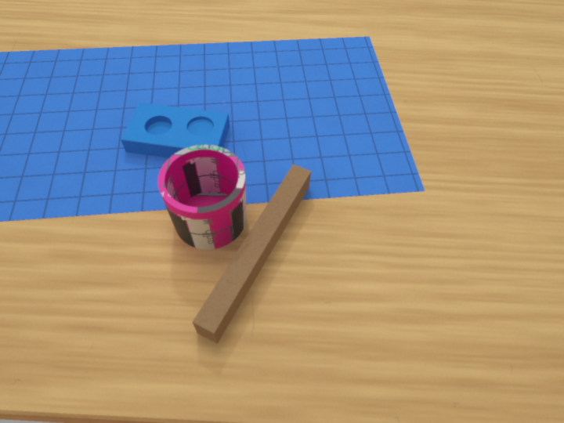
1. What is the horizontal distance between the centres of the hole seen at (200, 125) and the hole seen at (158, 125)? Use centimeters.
3.6
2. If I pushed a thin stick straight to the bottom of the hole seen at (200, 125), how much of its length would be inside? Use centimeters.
0.4
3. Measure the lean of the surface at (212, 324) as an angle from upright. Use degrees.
89
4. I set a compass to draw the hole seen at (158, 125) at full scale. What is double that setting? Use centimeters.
2.3
